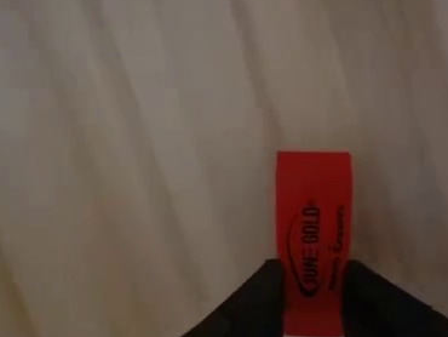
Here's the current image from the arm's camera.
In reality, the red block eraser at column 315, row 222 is 2 centimeters wide.
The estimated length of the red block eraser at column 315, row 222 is 5 centimeters.
